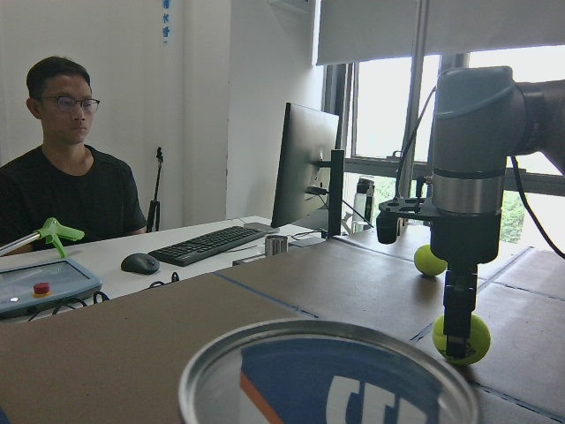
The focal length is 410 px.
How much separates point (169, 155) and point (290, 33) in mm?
1085

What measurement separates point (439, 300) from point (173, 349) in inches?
18.04

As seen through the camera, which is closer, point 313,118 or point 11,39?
point 313,118

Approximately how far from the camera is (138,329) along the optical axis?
565 millimetres

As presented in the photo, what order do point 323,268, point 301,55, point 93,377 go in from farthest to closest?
point 301,55
point 323,268
point 93,377

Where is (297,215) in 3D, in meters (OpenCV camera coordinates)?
(0.040, 0.002, 1.170)

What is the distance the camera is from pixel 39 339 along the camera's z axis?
1.717 feet

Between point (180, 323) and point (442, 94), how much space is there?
17.73 inches

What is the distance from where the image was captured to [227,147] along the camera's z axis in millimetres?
2373

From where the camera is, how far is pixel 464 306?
44.1 centimetres

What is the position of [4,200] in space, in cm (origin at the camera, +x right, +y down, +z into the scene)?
(-82.2, -4.2, 121.0)

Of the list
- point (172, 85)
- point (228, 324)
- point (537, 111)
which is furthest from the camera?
point (172, 85)

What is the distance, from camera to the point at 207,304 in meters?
0.66

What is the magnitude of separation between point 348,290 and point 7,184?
42.04 inches

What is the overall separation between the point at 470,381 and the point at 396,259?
19.10 inches

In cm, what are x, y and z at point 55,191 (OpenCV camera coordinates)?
(-71.9, -7.3, 129.5)

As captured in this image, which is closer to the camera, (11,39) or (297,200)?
(297,200)

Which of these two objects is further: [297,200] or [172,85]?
[172,85]

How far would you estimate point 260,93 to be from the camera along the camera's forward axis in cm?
249.7

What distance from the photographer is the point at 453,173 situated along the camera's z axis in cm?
42.3

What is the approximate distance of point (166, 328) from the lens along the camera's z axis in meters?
0.57

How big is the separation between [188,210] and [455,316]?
7.712ft

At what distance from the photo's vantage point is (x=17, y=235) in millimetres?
1229
